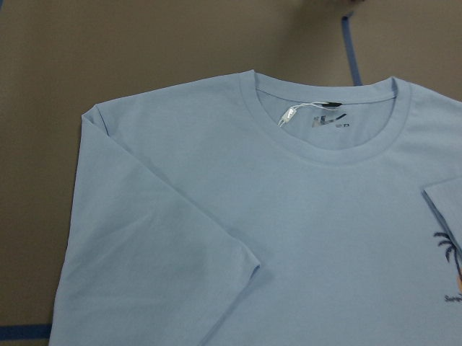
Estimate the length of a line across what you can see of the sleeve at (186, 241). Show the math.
True size ≈ 15.1 cm
Edge pixels: (70, 225), (251, 251)
Apparent size = sqrt((251 - 70)^2 + (251 - 225)^2) = 183 px
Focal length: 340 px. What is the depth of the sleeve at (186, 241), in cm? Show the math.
Distance = focal length * true size / apparent size = 340 * 15.1 / 183 = 28.1 cm
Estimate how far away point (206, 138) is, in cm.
32.6
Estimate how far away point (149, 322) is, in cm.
25.4
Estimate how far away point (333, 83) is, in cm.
37.4
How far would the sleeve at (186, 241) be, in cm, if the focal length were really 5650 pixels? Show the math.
Distance = focal length * true size / apparent size = 5650 * 15.1 / 183 = 466.2 cm
